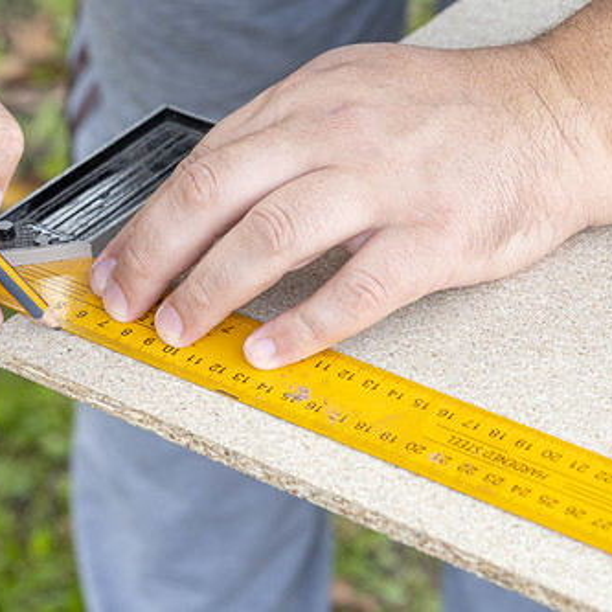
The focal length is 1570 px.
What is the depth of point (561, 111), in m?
0.661
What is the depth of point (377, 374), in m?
0.609
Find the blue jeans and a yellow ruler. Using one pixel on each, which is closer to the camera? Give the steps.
Blue jeans: pixel (204, 533), depth ≈ 107.2 cm
Yellow ruler: pixel (412, 430), depth ≈ 58.0 cm
Depths: 58.0 < 107.2
Answer: yellow ruler
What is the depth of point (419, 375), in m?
0.606
